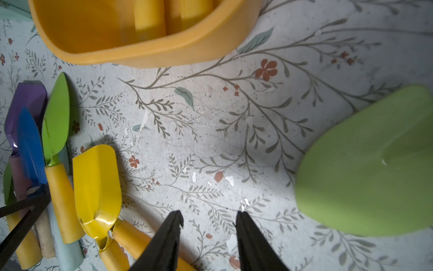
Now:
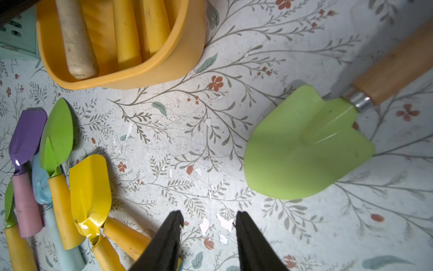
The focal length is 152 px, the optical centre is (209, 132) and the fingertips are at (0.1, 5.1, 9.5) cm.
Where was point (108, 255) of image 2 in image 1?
[117, 261]
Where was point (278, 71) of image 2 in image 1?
[365, 59]
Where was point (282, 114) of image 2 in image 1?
[366, 122]
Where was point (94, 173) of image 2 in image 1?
[102, 167]
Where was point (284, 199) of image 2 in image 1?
[346, 231]
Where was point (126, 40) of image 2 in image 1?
[147, 2]
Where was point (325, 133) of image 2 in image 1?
out of view
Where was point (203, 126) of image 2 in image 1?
[242, 125]
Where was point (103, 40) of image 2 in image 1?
[115, 2]
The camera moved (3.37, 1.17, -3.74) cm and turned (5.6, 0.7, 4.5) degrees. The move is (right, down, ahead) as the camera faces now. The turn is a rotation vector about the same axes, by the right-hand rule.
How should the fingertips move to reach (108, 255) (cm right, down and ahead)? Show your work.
Match in image 1: (117, 261)
Lens distortion: small
Corrected for the turn = (117, 261) rotated by (-5.6, -0.7, -4.5) degrees = (117, 298)
Parallax in y = 298 − 255 = 43 px
Pixels from centre = 298 − 132 = 166 px
Depth = (focal length × move down − pixels from centre × move ahead) ÷ parallax = (152 × 1.17 − 166 × (-3.74)) ÷ 43 = (177.84 − (-620.84)) ÷ 43 = 798.68 ÷ 43 = 18.6 cm
Right of the camera ≈ -12.4 cm
Down from the camera ≈ 14.0 cm
Offset = (right, down, depth) − fingertips = (-12.4, 14.0, 18.6) − (0.1, 5.1, 9.5) = (-12.5, 8.9, 9.1) cm
Between the fingers? no
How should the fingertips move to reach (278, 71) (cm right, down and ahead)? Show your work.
Match in image 1: (365, 59)
Lens distortion: small
Corrected for the turn = (365, 59) rotated by (-5.6, -0.7, -4.5) degrees = (349, 66)
Parallax in x = 349 − 278 = 71 px
Pixels from centre = 349 − 209 = 140 px
Depth = (focal length × move right − pixels from centre × move ahead) ÷ parallax = (152 × 3.37 − 140 × (-3.74)) ÷ 71 = (512.24 − (-523.6)) ÷ 71 = 1035.84 ÷ 71 = 14.6 cm
Right of the camera ≈ 6.6 cm
Down from the camera ≈ -5.5 cm
Offset = (right, down, depth) − fingertips = (6.6, -5.5, 14.6) − (0.1, 5.1, 9.5) = (6.5, -10.6, 5.1) cm
Between the fingers? no
